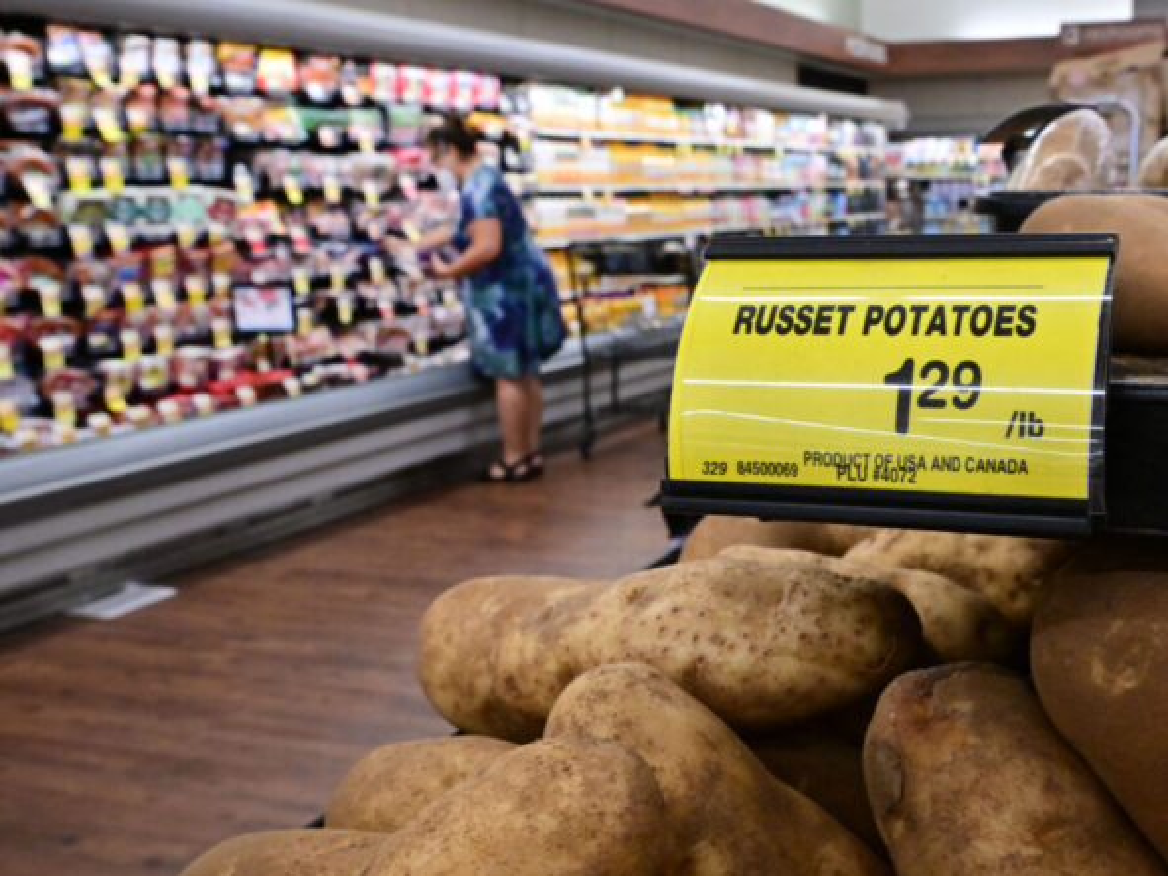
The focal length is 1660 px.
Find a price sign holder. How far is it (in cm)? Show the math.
Position in the image: (896, 380)
Opposite edges: (674, 392), (1105, 372)
Span in the image = sqrt((1105 - 674)^2 + (392 - 372)^2) = 431 px
Actual span: about 19.2 cm
Depth = focal length * actual span / span in the image = 1660 * 19.2 / 431 = 73.9 cm
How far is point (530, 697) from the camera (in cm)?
84.0
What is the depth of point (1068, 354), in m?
0.724
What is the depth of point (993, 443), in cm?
72.6
